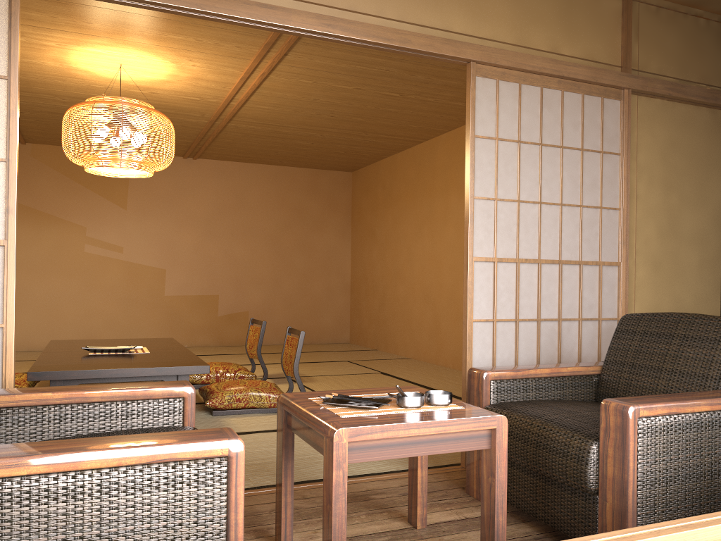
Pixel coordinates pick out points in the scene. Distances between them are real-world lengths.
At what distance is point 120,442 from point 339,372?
4.79m

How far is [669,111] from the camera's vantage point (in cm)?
356

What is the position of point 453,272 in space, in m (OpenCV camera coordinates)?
(0.97, -0.11, 6.52)

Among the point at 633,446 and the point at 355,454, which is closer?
the point at 355,454

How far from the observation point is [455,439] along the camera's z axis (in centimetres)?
177

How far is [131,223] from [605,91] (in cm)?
628

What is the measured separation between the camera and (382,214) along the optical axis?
814 cm

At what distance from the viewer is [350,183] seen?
30.0 ft

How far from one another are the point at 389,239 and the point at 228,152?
2.31 meters

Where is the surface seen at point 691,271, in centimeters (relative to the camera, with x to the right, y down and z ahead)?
(192, -7, 363)

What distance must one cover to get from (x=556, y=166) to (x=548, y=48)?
5.05ft

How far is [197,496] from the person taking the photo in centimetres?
134

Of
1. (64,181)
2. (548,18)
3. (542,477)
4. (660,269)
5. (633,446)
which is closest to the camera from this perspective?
(633,446)

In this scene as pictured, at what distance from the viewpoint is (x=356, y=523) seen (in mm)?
2269

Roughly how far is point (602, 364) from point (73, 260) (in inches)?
267

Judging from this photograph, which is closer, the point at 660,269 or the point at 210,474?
the point at 210,474

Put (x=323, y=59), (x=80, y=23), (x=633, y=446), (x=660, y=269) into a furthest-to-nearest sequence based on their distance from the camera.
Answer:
(x=323, y=59) > (x=80, y=23) > (x=660, y=269) > (x=633, y=446)

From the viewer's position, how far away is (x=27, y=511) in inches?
47.8

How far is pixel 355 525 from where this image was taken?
226 cm

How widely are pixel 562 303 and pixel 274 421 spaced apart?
2.01 m

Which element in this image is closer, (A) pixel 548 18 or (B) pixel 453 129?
(A) pixel 548 18

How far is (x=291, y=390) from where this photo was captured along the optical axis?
466 cm

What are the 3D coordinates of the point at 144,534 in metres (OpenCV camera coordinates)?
(-0.45, 0.52, 1.30)
